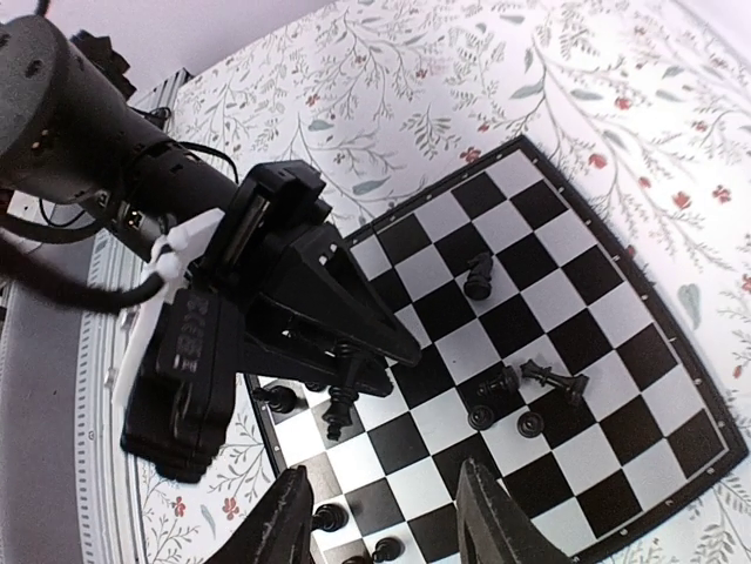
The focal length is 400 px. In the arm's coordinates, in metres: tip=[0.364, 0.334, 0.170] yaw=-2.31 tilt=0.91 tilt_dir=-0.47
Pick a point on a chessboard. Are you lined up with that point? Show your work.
Chessboard: at (616, 463)
Going straight down, the gripper lands at: (460, 461)
Gap right in the picture ≈ 0.093 m
Gap up in the picture ≈ -0.013 m
Picture right, in the arm's axes = (cos(yaw), sin(yaw)) = (cos(-2.31), sin(-2.31)) = (-0.674, -0.739)
Picture up, in the arm's axes = (-sin(yaw), cos(yaw)) = (0.739, -0.674)
Move = gap right × picture right + gap up × picture up = 0.093 × (-0.674, -0.739) + (-0.013) × (0.739, -0.674) = (-0.072, -0.060) m
Target = tip + move = (0.364, 0.334) + (-0.072, -0.060) = (0.292, 0.274) m
Distance to move = √((-0.072)² + (-0.060)²) = 0.094 m
Lined up (within 0.02 m)? 0.094 ≥ 0.02, so no
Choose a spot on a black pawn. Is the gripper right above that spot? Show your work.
Black pawn: at (279, 398)
Going straight down, the gripper lands at: (460, 461)
Gap right in the picture ≈ -0.118 m
Gap up in the picture ≈ 0.044 m
Picture right, in the arm's axes = (cos(yaw), sin(yaw)) = (cos(-2.31), sin(-2.31)) = (-0.674, -0.739)
Picture up, in the arm's axes = (-sin(yaw), cos(yaw)) = (0.739, -0.674)
Move = gap right × picture right + gap up × picture up = -0.118 × (-0.674, -0.739) + 0.044 × (0.739, -0.674) = (0.112, 0.058) m
Target = tip + move = (0.364, 0.334) + (0.112, 0.058) = (0.476, 0.392) m
Distance to move = √(0.112² + 0.058²) = 0.126 m
Lined up (within 0.02 m)? 0.126 ≥ 0.02, so no
